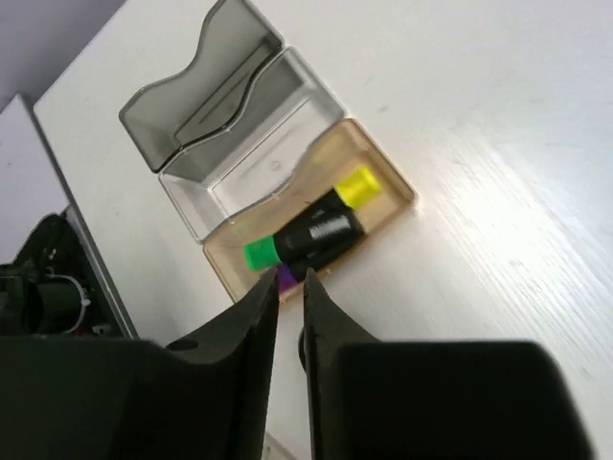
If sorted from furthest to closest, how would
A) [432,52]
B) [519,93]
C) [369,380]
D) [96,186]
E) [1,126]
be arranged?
[1,126]
[96,186]
[432,52]
[519,93]
[369,380]

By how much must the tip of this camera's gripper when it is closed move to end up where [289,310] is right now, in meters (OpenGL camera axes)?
(-0.010, -0.053, -0.202)

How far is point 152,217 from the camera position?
0.42 metres

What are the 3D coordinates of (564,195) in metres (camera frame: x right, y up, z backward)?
(0.194, 0.030, -0.279)

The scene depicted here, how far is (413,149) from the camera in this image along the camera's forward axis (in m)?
0.32

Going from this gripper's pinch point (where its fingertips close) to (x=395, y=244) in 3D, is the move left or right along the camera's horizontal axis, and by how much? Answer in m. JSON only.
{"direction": "right", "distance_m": 0.082}

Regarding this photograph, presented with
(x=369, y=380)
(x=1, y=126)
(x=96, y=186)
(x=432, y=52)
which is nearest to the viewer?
(x=369, y=380)

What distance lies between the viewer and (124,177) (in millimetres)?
436

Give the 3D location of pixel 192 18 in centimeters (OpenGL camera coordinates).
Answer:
(-12.7, 24.2, -41.4)

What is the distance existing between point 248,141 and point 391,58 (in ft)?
0.51

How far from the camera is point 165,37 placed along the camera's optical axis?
427 millimetres

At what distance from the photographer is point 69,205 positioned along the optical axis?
0.46 m

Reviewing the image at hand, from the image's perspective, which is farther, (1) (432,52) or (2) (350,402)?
(1) (432,52)

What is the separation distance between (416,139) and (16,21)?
487 millimetres

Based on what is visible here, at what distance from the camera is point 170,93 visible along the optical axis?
371 millimetres

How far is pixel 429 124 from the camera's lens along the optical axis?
12.50 inches

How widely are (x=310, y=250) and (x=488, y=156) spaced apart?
163 mm

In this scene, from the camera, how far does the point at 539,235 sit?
283 mm

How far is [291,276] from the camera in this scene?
33.1 cm

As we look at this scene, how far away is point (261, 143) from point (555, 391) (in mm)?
363

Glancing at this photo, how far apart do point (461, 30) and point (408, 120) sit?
0.09 meters

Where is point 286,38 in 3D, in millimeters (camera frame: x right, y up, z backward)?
(-20, 196, -371)

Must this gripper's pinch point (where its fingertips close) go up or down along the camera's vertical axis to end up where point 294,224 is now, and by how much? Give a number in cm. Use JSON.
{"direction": "up", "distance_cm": 2.6}

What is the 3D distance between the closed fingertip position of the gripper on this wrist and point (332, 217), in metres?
0.17

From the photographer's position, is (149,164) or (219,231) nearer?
(219,231)

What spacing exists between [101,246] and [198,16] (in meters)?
0.29

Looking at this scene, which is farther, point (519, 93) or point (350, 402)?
point (519, 93)
